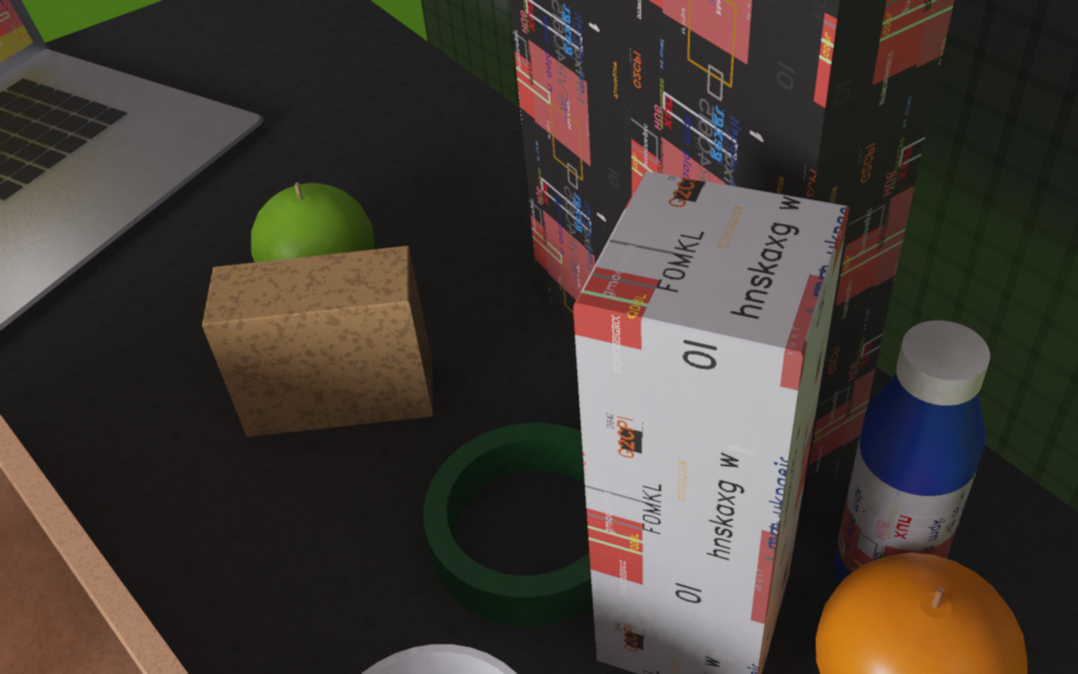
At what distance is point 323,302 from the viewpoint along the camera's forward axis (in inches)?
20.34

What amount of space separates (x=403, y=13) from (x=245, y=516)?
1.743 meters

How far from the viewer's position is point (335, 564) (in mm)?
511

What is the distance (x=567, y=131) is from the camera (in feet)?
1.677

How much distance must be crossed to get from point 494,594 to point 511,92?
0.655 meters

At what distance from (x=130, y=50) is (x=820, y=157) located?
0.678 m

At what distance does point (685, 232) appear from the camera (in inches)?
13.30

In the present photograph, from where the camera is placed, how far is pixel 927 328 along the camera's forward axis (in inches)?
15.66

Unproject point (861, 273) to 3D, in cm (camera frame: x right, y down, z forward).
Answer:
(12.5, -2.5, 42.4)

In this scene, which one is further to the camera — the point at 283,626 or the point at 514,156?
the point at 514,156

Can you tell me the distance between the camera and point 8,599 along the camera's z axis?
1.661ft

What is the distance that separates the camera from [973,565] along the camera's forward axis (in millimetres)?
486

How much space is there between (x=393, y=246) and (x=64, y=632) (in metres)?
0.290

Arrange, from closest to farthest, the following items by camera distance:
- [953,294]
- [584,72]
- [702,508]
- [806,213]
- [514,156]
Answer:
[806,213] < [702,508] < [584,72] < [953,294] < [514,156]

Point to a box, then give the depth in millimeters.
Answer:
(321,340), 526 millimeters

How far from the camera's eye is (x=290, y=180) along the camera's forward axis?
0.729 metres

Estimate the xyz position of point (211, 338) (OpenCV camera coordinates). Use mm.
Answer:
(-155, 1, 519)

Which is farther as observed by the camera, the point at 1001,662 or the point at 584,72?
the point at 584,72
